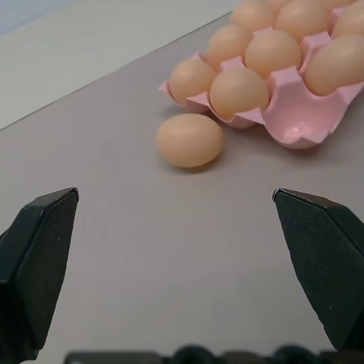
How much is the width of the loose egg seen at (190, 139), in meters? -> 0.050
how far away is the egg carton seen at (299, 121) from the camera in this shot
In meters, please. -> 0.213
